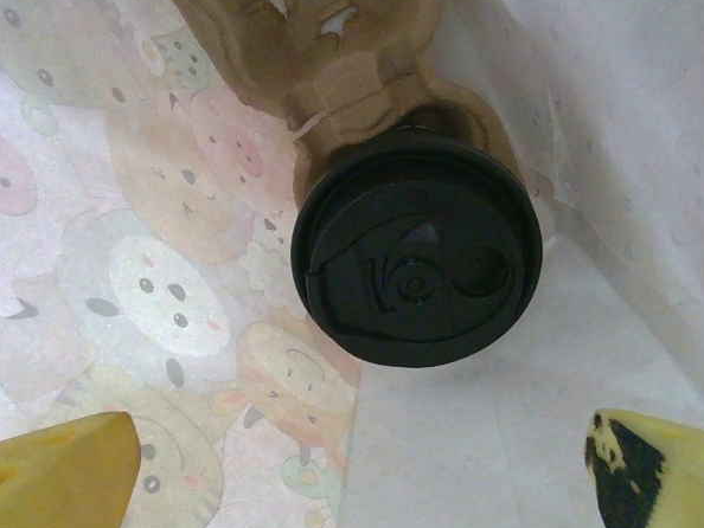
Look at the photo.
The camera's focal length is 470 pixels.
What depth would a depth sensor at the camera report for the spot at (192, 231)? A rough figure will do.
170 millimetres.
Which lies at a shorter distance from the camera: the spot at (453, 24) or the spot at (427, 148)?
The spot at (427, 148).
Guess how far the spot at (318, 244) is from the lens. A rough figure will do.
153 millimetres.
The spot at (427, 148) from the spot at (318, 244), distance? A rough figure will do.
46 millimetres.
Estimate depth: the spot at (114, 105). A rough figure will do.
160 millimetres.
